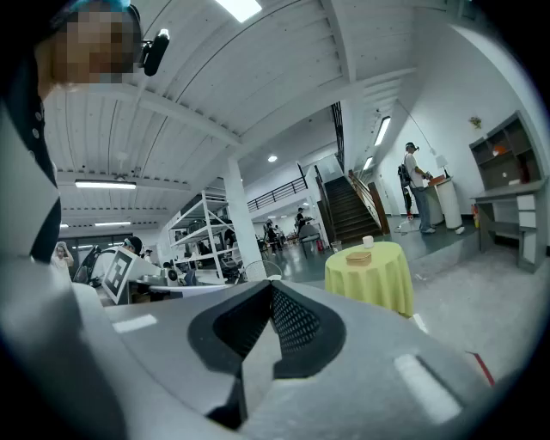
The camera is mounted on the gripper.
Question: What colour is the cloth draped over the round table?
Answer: The cloth is yellow-green.

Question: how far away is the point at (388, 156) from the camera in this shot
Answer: 3.09 metres.

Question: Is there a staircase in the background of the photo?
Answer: Yes, a staircase leads up to an upper level.

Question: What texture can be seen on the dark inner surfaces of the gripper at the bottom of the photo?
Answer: They have a textured, grid-like pattern of small bumps.

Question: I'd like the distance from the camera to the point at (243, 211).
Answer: 2.17 metres.

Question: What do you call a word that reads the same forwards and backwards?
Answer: A palindrome

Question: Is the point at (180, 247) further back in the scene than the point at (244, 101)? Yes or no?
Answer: Yes.

